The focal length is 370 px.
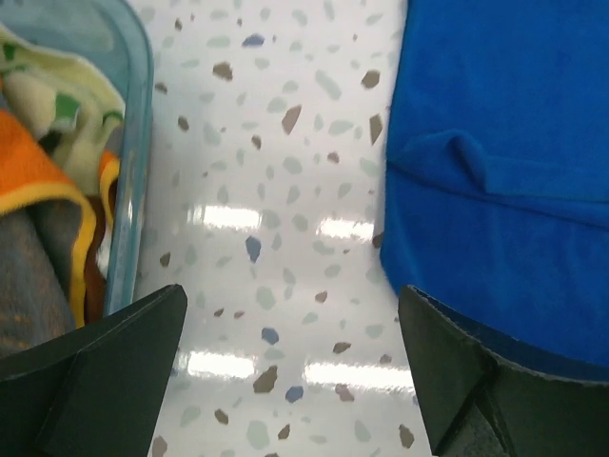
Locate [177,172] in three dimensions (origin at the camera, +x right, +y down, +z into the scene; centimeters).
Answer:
(-11.4, -5.0, 31.6)

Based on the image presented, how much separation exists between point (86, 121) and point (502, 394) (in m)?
0.293

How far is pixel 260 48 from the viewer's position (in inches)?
12.94

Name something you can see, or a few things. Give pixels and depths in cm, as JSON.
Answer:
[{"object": "desk", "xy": [277, 143], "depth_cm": 32.1}]

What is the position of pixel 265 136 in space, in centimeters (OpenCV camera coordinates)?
(-3.9, -8.2, 32.2)

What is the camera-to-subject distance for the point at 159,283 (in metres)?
0.307

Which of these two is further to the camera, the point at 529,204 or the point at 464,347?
the point at 529,204

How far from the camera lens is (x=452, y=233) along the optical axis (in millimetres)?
316

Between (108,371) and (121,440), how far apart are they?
22 mm

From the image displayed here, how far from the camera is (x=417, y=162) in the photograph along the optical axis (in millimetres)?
300

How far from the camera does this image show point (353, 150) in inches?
12.73

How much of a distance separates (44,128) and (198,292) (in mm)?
158

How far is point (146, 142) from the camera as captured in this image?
0.789ft

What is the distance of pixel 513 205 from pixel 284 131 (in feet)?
0.675

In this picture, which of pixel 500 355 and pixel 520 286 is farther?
pixel 520 286

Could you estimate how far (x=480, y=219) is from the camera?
1.039 feet

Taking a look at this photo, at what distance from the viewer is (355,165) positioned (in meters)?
0.322

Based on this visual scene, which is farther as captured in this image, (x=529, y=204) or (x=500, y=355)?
(x=529, y=204)
